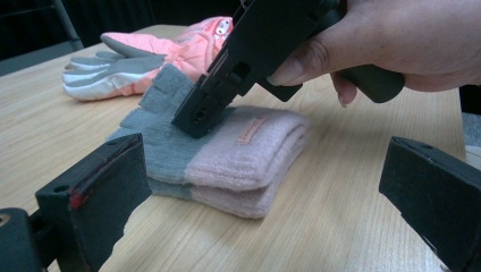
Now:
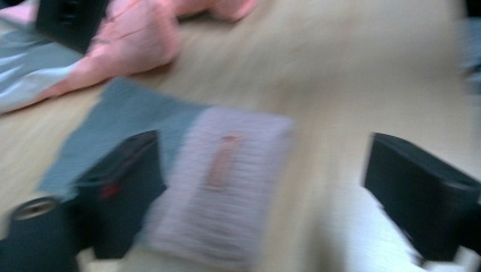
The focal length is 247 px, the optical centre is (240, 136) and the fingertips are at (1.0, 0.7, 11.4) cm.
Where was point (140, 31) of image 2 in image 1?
[199, 57]
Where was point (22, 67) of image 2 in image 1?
[107, 71]
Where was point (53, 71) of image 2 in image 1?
[129, 75]
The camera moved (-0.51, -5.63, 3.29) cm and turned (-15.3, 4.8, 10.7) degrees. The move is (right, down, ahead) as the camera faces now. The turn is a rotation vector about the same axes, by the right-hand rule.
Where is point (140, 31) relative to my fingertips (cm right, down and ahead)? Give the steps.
Same point in image 1: (199, 57)
Lens distortion: small
Corrected for the turn = (199, 57) rotated by (15.3, -4.8, -10.7) degrees = (147, -14)
Disparity in y = -14 - 31 = -45 px
Pixels from centre = -14 - 136 = -150 px
Depth = (focal length * move down - pixels from centre * move ahead) / disparity = (247 * (-5.63) - (-150) * 3.29) / (-45) = (-1390.61 - (-493.5)) / (-45) = -897.11 / (-45) = 19.9 cm
Right of the camera ~ -8.2 cm
Down from the camera ~ -8.6 cm
From the fingertips = (right, down, depth) - fingertips = (-8.2, -8.6, 19.9) - (1.0, 0.7, 11.4) = (-9.2, -9.3, 8.5) cm
If I closed now, would that point be between the fingertips? no
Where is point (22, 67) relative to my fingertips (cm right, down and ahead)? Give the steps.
Same point in image 1: (107, 71)
Lens distortion: small
Corrected for the turn = (107, 71) rotated by (15.3, -4.8, -10.7) degrees = (45, 21)
Disparity in y = 21 - 67 = -46 px
Pixels from centre = 21 - 136 = -115 px
Depth = (focal length * move down - pixels from centre * move ahead) / disparity = (247 * (-5.63) - (-115) * 3.29) / (-46) = (-1390.61 - (-378.35)) / (-46) = -1012.26 / (-46) = 22.0 cm
Right of the camera ~ -19.7 cm
Down from the camera ~ -6.2 cm
From the fingertips = (right, down, depth) - fingertips = (-19.7, -6.2, 22.0) - (1.0, 0.7, 11.4) = (-20.7, -6.9, 10.6) cm
If I closed now, would that point be between the fingertips? no
